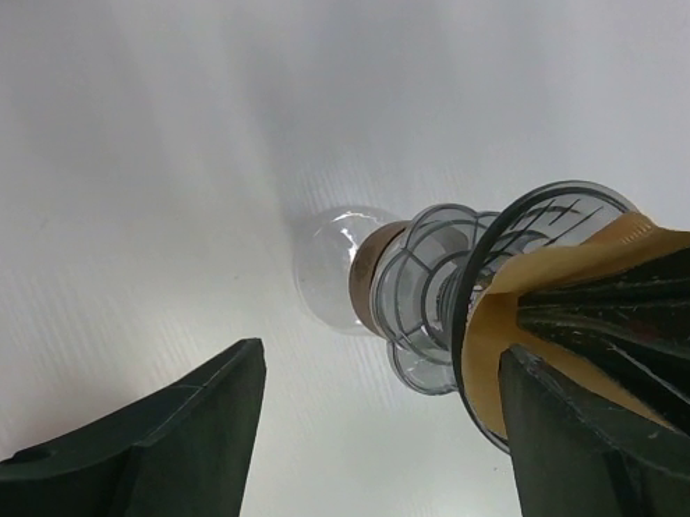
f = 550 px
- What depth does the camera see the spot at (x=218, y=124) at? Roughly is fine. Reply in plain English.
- From the viewpoint of this photo, the spot at (x=218, y=124) is 35 cm away.
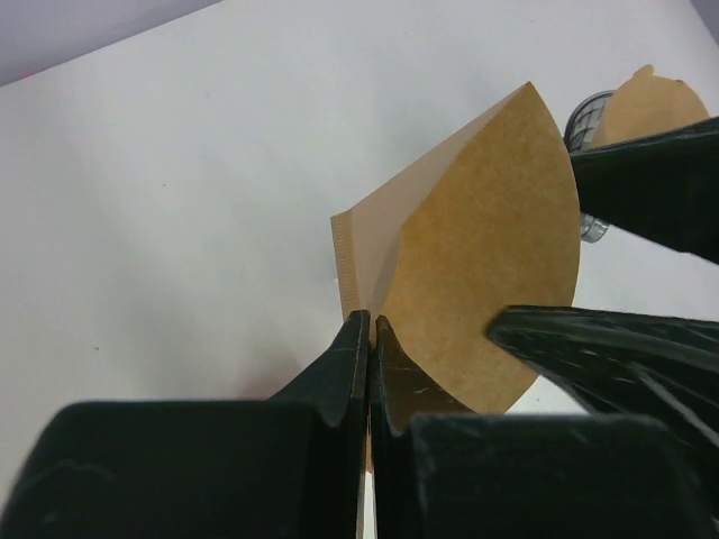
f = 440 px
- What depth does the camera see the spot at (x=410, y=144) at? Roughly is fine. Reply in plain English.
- From the viewpoint of this photo, the spot at (x=410, y=144) is 55 cm away.
